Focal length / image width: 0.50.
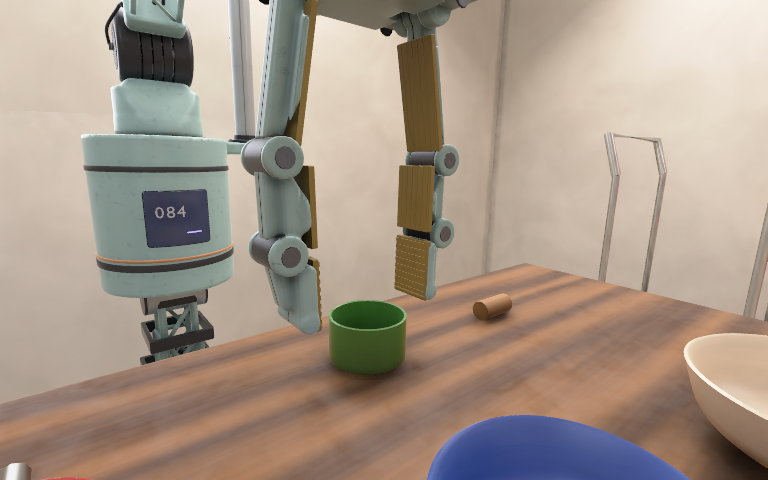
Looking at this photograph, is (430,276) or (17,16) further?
(17,16)

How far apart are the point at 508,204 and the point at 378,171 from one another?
41.18 inches

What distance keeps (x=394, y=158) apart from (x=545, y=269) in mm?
1571

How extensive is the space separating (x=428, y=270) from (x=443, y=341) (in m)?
0.19

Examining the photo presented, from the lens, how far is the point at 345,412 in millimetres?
307

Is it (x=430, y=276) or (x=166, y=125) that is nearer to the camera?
(x=430, y=276)

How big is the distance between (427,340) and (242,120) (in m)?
0.83

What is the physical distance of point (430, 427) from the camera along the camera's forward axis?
0.29 m

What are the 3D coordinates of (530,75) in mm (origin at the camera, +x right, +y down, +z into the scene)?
(915, -1027, 2453)

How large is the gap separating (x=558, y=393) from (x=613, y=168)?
116.0 centimetres

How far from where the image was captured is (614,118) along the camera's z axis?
211.0 centimetres

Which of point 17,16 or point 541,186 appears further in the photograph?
point 541,186

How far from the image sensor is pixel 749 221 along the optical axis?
5.695ft

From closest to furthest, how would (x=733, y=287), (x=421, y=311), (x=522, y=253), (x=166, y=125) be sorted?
(x=421, y=311) < (x=166, y=125) < (x=733, y=287) < (x=522, y=253)

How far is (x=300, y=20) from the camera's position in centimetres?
19.0

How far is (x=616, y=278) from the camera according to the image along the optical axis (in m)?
2.19

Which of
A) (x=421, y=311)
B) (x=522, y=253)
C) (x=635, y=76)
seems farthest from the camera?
(x=522, y=253)

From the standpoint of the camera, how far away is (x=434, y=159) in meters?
0.26

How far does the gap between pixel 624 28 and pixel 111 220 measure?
241.4 cm

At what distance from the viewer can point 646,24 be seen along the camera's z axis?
1950mm

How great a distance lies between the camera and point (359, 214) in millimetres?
2104

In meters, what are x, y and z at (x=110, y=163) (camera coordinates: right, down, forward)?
(-0.544, -0.152, 0.782)

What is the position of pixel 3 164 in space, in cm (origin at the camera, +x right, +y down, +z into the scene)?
(-118.4, -23.5, 122.3)
